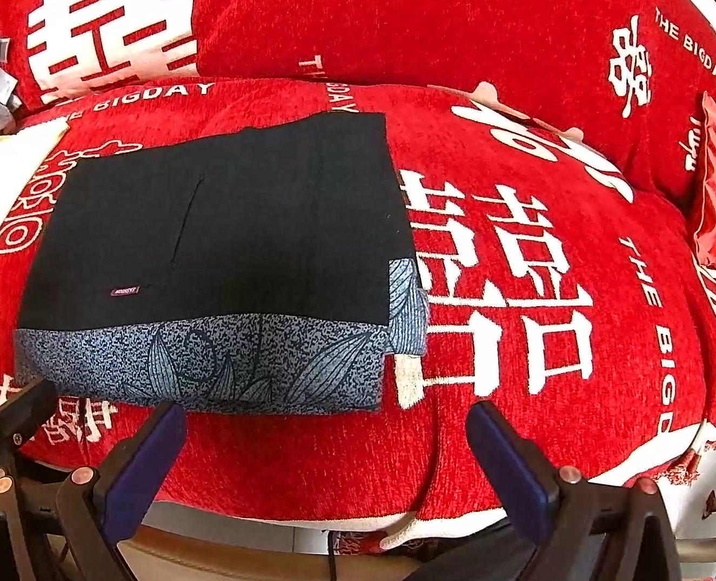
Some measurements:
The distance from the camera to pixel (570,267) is 27.7 cm.
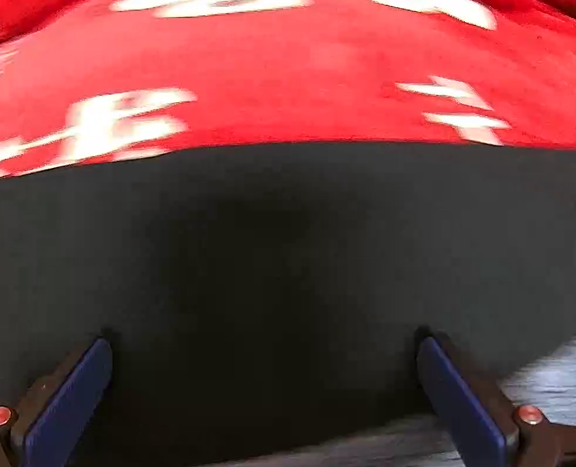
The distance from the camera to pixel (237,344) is 12.1 cm.
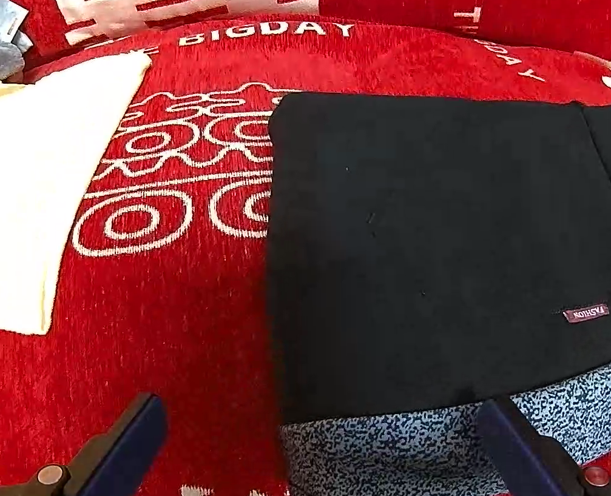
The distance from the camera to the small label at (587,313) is 11.8 cm.
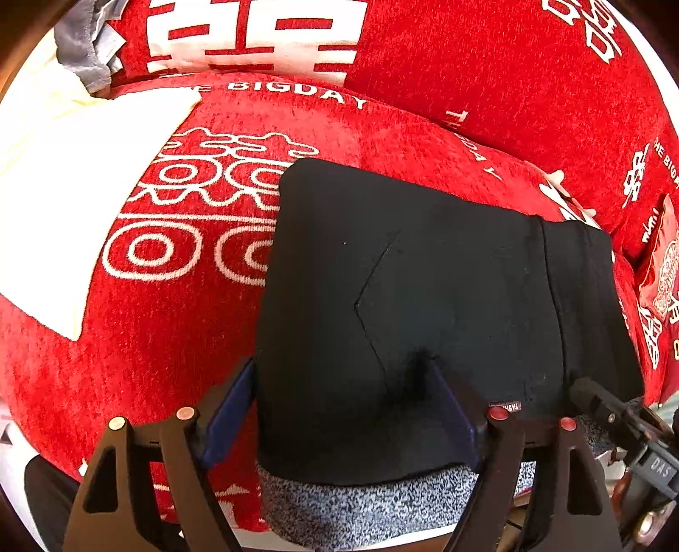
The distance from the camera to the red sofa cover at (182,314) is 13.9 cm.
